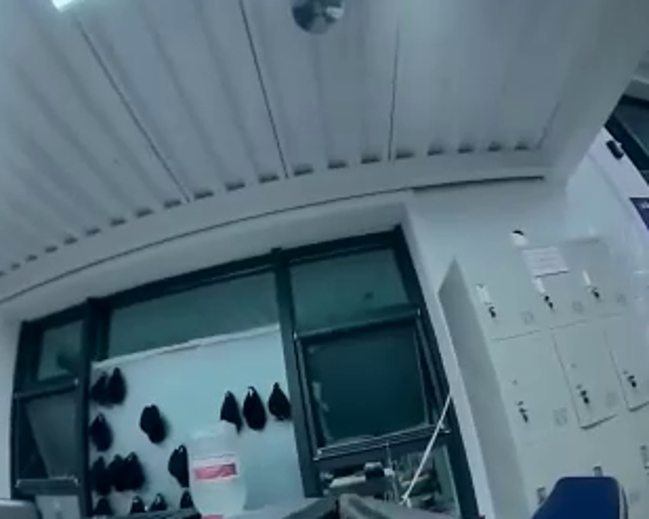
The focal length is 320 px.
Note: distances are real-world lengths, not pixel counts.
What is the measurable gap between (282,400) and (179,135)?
2017mm

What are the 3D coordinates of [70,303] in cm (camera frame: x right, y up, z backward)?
(-262.6, -31.9, -281.6)

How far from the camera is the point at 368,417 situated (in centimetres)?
214.4

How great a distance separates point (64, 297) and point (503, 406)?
374.8 centimetres

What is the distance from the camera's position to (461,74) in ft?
6.798

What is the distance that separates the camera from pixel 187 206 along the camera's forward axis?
8.792 ft

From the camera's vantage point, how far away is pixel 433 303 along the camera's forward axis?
215.5cm

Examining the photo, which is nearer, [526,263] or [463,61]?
[526,263]

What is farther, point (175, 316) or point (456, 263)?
point (175, 316)

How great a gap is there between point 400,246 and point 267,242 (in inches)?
45.16

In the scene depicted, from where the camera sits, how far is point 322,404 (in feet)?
7.221

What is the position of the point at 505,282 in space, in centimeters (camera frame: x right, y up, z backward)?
(93.5, -8.7, -152.3)

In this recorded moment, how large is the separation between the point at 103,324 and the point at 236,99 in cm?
234.9

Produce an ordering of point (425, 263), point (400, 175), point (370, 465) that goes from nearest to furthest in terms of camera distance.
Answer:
point (370, 465), point (425, 263), point (400, 175)

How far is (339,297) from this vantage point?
270.9 cm

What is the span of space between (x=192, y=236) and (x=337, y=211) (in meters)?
1.199

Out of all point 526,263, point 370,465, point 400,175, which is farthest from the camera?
point 400,175

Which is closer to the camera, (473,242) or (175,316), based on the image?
(473,242)

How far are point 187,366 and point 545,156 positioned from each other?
3.641 m

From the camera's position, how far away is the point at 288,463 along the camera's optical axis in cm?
191.1

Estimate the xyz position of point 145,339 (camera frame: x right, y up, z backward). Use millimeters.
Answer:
(-1615, -651, -2600)

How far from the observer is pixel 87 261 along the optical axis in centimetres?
256.6

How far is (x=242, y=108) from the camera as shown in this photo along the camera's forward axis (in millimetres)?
2099
